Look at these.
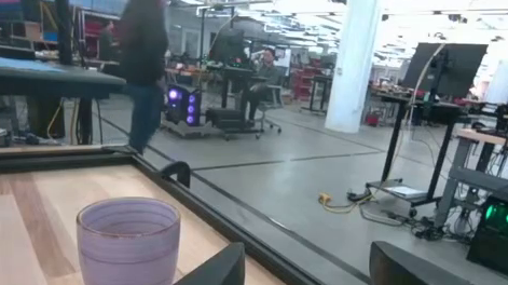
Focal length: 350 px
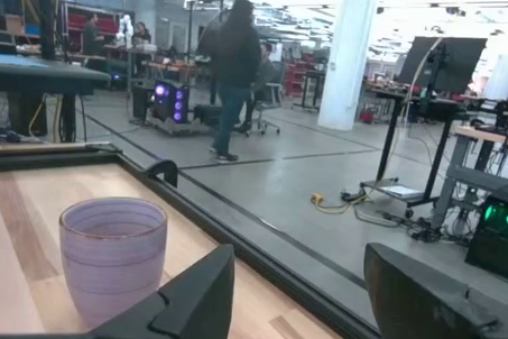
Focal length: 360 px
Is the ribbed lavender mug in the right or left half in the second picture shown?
left
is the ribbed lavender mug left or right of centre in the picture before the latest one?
left
